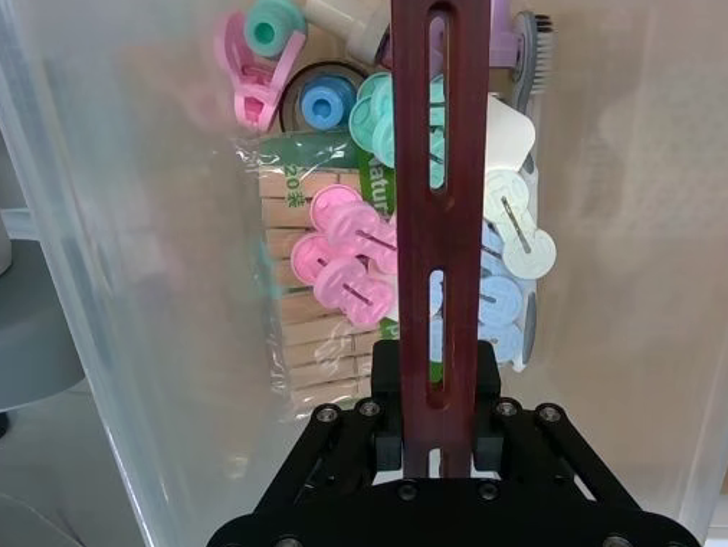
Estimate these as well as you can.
### depth of pixel <58, 487>
Measure in meters.
1.25 meters

### Give me the depth of pixel <275, 546>. Measure in meters.
0.11 meters

### Depth of pixel <82, 500> from the viewer? Measure in meters.
1.26 meters

### Given pixel <135, 526> and pixel <61, 317>, return the one farther from the camera.
Pixel <135, 526>

### Please determine whether pixel <3, 265> is closer to the camera than pixel <32, 461>.
Yep

### Pixel <32, 461> from pixel <135, 526>, distance? Measure in meters.
0.26 meters

